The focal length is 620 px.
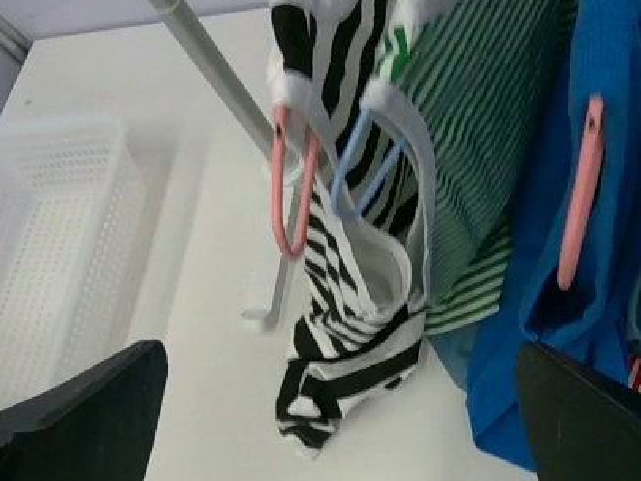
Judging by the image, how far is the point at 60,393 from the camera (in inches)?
4.27

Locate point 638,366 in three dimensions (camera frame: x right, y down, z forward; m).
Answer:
(0.241, 0.095, 0.454)

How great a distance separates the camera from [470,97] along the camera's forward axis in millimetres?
325

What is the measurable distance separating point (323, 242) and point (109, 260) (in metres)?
0.38

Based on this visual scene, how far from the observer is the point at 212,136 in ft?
2.52

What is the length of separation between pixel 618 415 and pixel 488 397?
16.13 inches

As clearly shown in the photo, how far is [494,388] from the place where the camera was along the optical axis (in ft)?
1.57

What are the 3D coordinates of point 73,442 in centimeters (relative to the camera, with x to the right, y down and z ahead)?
(-4.0, 3.3, 10.1)

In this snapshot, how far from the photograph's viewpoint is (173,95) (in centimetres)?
82.9

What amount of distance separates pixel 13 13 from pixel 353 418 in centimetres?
81.8

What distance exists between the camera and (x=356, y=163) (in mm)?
294

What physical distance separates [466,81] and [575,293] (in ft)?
0.43

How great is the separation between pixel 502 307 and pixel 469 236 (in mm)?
114

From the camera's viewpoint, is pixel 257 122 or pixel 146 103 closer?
pixel 257 122

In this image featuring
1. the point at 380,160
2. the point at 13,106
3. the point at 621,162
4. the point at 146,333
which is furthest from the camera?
the point at 13,106

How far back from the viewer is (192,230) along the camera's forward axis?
2.341 feet

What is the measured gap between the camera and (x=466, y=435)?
0.51 meters

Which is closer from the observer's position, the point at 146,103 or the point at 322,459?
the point at 322,459

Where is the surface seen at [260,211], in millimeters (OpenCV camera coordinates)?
(-65, -32, 689)

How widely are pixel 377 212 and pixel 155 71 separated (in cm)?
62.0

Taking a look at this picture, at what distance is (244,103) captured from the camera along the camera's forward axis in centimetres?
57.5

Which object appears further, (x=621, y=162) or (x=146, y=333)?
(x=146, y=333)

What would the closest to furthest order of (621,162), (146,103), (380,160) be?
(621,162) < (380,160) < (146,103)
